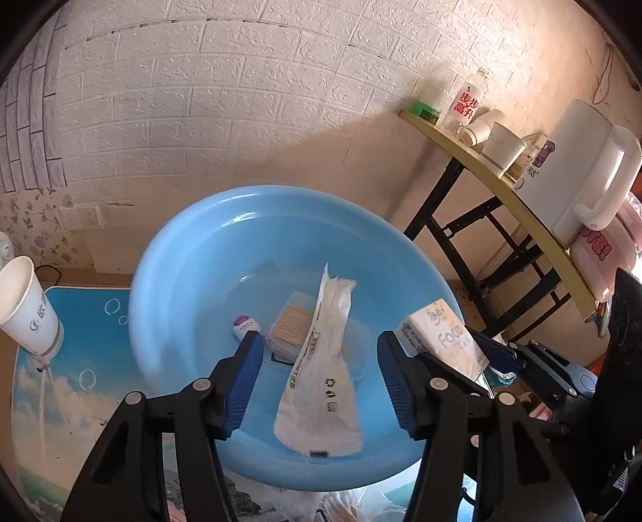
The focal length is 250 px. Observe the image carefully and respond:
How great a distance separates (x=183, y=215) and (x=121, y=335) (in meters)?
0.134

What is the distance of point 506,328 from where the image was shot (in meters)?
0.409

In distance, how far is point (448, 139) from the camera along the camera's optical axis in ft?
1.251

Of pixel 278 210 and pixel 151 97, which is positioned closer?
pixel 278 210

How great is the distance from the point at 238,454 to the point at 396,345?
8.6 cm

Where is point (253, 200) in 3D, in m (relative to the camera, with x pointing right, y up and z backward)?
(-0.063, 0.068, -0.219)

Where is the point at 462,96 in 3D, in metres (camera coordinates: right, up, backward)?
(0.340, 0.420, -0.406)

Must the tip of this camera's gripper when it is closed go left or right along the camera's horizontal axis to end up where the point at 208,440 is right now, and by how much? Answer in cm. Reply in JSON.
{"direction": "left", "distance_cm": 3.1}

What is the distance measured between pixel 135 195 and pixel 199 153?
8.75 inches

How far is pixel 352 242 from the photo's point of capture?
262 mm

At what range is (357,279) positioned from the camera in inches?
10.49

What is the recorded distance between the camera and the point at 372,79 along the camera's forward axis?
430 millimetres

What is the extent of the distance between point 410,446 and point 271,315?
0.176 meters

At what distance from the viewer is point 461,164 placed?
52.4cm

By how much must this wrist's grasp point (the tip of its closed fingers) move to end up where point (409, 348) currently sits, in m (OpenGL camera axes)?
(0.057, -0.014, -0.015)

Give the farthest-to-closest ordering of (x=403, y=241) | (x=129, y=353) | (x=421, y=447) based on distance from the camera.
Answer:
(x=403, y=241)
(x=129, y=353)
(x=421, y=447)

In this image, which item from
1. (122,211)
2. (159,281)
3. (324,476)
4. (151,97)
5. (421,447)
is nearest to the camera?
(324,476)

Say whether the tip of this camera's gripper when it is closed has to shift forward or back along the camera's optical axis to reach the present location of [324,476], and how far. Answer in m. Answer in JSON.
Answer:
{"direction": "back", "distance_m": 0.045}

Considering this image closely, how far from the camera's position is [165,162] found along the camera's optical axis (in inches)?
18.40

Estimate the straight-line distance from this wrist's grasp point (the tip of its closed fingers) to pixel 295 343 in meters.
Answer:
0.082

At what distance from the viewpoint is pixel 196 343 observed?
0.171 metres

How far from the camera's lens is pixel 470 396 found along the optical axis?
70 mm

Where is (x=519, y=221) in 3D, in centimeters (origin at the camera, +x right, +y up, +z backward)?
(29.0, 7.4, -26.8)

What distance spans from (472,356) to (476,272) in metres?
1.460

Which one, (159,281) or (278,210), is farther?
(278,210)

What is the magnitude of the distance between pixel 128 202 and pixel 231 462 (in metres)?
0.703
